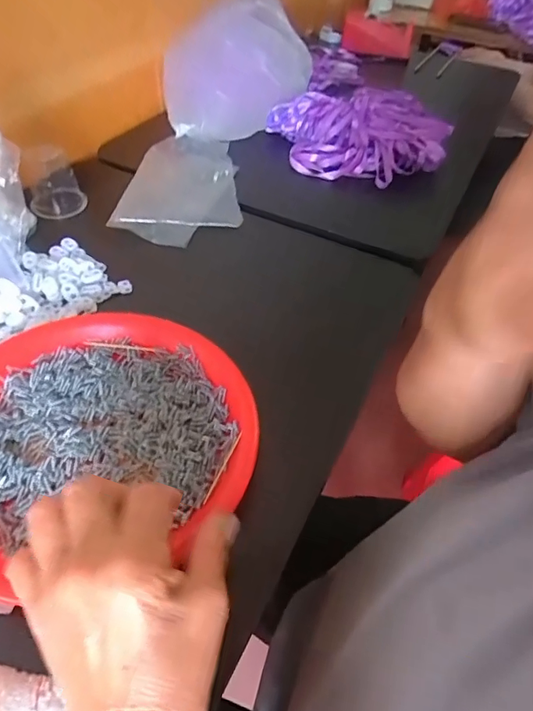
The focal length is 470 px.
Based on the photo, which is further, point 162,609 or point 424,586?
point 424,586

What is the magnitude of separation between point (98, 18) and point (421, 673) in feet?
3.496

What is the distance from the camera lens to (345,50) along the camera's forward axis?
107.4cm

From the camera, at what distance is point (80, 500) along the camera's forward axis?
0.769 feet

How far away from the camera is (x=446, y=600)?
0.232 meters

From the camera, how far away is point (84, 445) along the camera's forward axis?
34.7 centimetres

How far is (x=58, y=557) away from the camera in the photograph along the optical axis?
0.221 metres

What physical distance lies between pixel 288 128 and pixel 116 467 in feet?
1.971

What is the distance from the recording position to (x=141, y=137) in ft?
2.282

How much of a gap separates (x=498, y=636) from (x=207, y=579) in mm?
136

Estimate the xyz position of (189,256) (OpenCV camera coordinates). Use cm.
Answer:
(-8.7, -11.2, 53.6)

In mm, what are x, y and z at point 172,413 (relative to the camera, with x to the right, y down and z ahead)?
(-74, 46, 370)

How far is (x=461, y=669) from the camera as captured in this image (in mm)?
206

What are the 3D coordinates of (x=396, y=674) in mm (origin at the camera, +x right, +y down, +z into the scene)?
(66, 163, 233)

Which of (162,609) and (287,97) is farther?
(287,97)

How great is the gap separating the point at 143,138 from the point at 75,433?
0.510 m

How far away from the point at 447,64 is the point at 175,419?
1.147m

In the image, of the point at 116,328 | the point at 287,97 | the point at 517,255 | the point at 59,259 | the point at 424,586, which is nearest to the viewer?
the point at 517,255

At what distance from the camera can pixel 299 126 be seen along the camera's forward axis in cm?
72.4

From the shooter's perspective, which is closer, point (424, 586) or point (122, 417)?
point (424, 586)

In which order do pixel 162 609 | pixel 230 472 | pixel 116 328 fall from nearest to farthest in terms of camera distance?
pixel 162 609 → pixel 230 472 → pixel 116 328

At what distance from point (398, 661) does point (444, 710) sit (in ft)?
0.124

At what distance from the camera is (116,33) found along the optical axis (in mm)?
884
